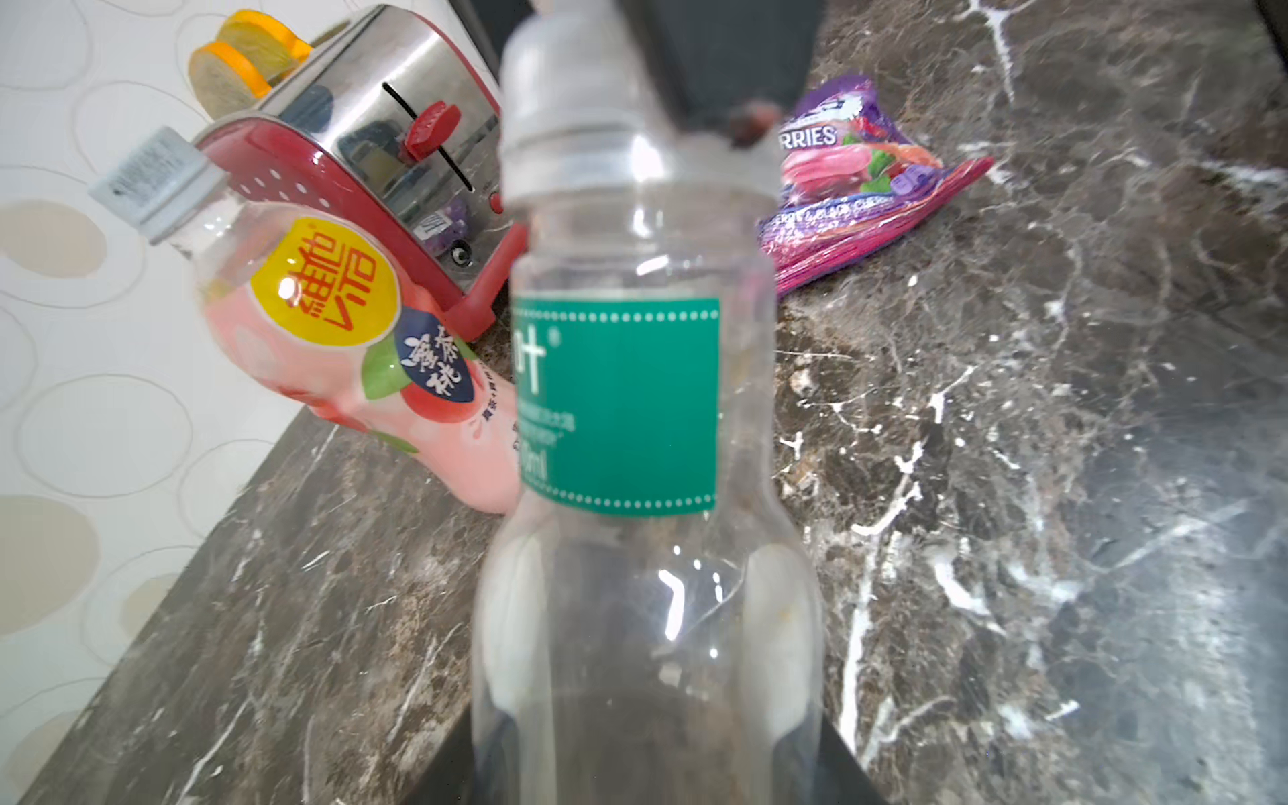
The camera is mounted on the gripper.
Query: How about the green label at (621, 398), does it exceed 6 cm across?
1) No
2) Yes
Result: 1)
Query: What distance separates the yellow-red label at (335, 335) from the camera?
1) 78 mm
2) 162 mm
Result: 2)
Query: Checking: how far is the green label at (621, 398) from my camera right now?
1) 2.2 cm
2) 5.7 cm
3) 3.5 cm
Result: 2)
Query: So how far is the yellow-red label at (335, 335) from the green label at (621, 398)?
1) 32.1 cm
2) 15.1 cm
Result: 2)
